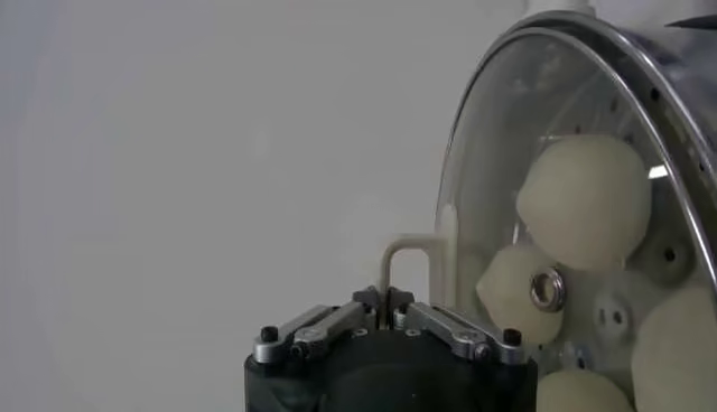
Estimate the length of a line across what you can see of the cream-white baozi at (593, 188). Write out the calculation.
True span ≈ 6.4 cm
Endpoints: (558, 260), (618, 140)
Span in the image = √((618 - 558)² + (260 - 140)²) = 134 px
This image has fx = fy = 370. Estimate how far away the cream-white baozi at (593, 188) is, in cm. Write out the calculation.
Distance = focal length · true span / span in the image = 370 · 6.4 / 134 = 17.7 cm
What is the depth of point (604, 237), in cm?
16.7
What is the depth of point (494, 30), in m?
0.62
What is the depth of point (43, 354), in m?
0.52
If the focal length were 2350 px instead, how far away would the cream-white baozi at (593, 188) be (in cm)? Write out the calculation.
Distance = focal length · true span / span in the image = 2350 · 6.4 / 134 = 112.2 cm
